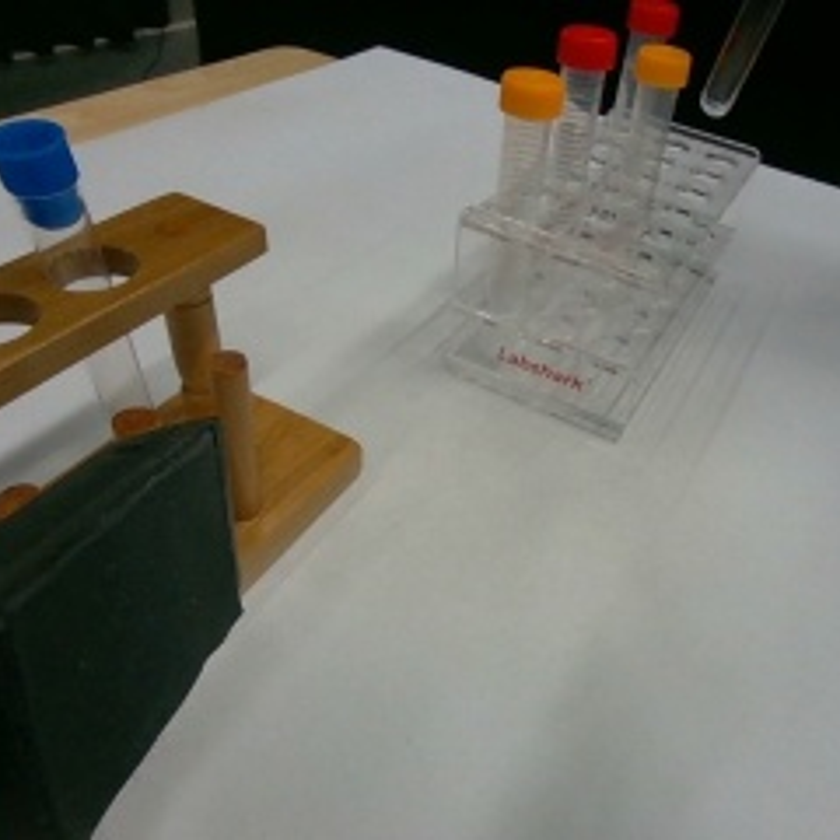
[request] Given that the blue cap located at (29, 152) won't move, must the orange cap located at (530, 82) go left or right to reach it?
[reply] Left.
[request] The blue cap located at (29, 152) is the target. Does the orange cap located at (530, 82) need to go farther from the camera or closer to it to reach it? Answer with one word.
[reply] Closer.
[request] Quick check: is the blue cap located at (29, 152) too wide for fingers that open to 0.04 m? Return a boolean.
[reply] False
